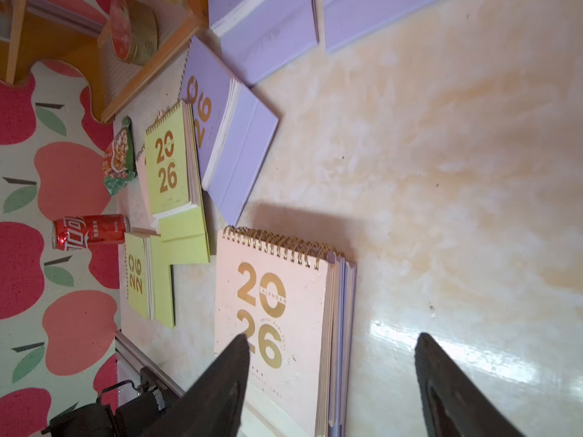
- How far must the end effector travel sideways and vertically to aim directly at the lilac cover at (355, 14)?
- Approximately 2.0 cm right and 13.0 cm up.
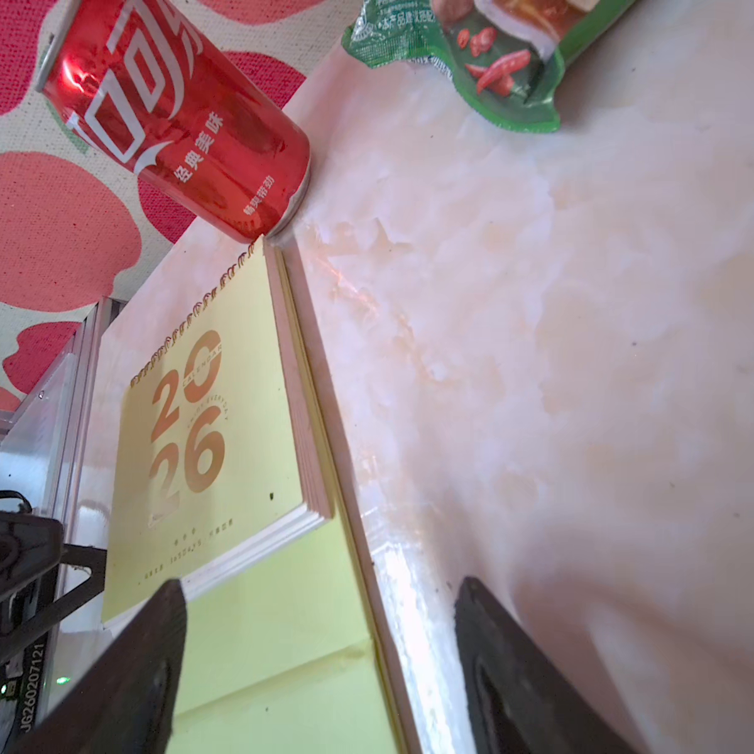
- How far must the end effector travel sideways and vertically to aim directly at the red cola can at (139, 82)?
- Approximately 7.2 cm left and 10.6 cm up.
